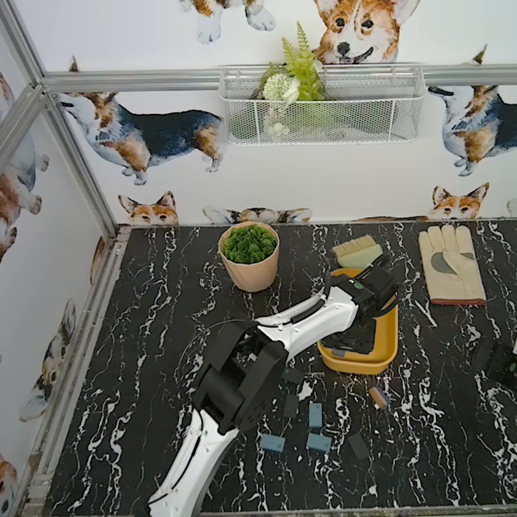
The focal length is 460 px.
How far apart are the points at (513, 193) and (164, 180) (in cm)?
91.3
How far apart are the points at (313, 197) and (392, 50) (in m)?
0.427
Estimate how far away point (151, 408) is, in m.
0.916
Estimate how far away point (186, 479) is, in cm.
61.8
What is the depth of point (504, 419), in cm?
89.9
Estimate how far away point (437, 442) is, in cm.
87.1
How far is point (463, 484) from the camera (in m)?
0.824
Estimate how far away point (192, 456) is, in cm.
61.0
